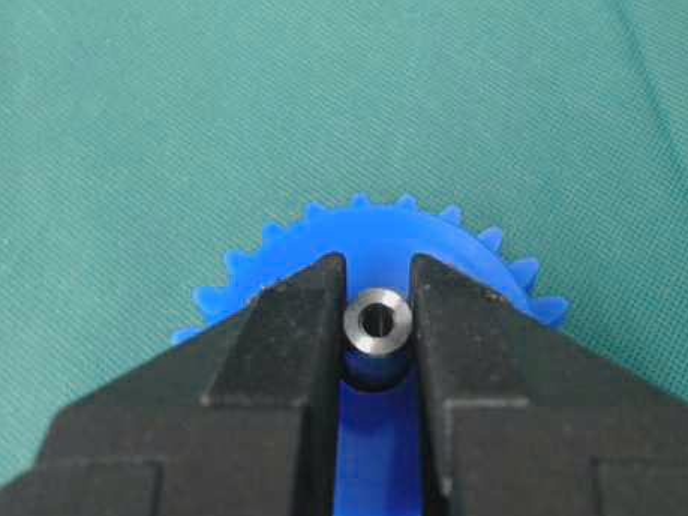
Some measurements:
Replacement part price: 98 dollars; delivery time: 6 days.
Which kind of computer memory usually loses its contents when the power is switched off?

RAM (volatile memory)

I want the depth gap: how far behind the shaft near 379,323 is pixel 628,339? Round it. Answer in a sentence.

Taking the shaft near 379,323 as the reference, pixel 628,339 is farther away by 3 inches.

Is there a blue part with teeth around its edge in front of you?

Yes, there is a blue part with teeth around its edge.

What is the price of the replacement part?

The replacement part costs 98 dollars.

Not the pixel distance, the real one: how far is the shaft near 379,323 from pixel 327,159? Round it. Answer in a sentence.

A straight line from the shaft near 379,323 to pixel 327,159 would be 4 inches long.

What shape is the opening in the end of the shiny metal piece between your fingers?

The opening is round.

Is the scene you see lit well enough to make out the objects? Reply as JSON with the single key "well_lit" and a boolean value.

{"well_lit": true}

